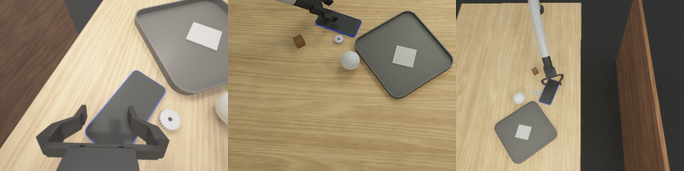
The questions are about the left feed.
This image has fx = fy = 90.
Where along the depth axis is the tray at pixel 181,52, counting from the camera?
roughly 20.5 cm
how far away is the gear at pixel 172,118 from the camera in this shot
roughly 15.0 cm
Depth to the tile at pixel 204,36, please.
roughly 21.8 cm
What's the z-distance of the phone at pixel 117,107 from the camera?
roughly 15.8 cm
